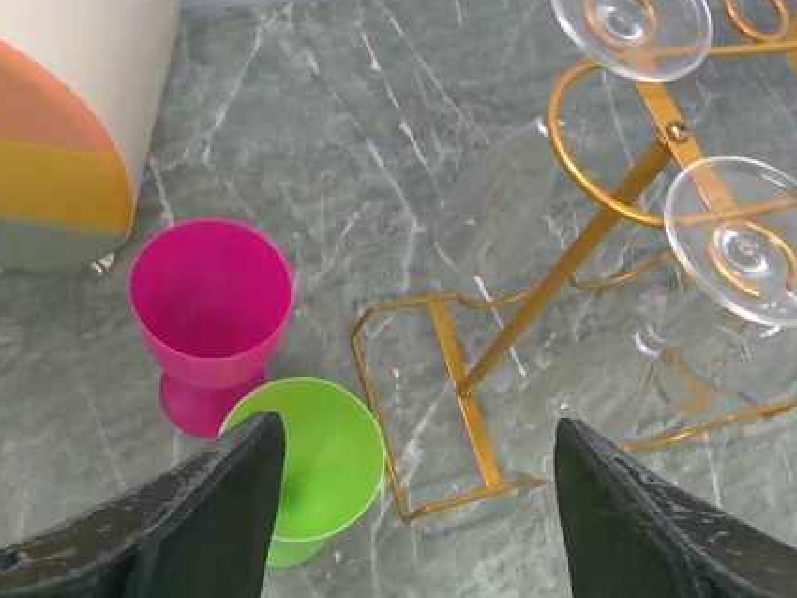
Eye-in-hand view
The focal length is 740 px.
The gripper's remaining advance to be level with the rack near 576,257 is 17.9 centimetres.
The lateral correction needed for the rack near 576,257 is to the right.
